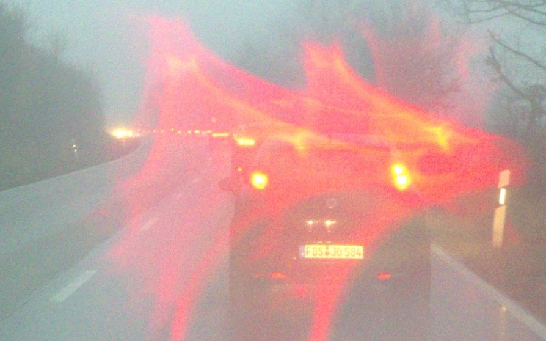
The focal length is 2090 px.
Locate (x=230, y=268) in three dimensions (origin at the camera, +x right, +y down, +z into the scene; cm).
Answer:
(-33, 75, 1606)

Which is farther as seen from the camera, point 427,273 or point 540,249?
point 540,249

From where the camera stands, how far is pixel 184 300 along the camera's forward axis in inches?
642

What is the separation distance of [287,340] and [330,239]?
0.84 m

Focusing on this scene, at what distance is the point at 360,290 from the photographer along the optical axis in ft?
52.8

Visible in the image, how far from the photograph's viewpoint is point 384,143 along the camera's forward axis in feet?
53.4

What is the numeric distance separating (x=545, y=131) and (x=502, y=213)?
111 centimetres

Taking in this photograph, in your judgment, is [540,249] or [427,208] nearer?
[427,208]

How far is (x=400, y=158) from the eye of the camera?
16.3m

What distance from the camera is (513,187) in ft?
82.5

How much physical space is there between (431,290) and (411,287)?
0.16 m

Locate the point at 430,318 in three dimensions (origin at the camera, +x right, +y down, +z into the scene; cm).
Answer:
(122, 113, 1612)

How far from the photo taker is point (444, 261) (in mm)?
16106

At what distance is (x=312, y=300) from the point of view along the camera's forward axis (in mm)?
16153

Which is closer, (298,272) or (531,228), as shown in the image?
(298,272)

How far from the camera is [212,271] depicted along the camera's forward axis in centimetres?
1617

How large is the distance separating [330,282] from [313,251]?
27 cm

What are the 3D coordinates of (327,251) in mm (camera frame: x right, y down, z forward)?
(424, 619, 16128)

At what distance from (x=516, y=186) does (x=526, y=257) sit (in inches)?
34.1

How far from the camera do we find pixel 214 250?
53.4ft

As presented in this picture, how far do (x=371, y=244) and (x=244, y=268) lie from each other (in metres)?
0.99
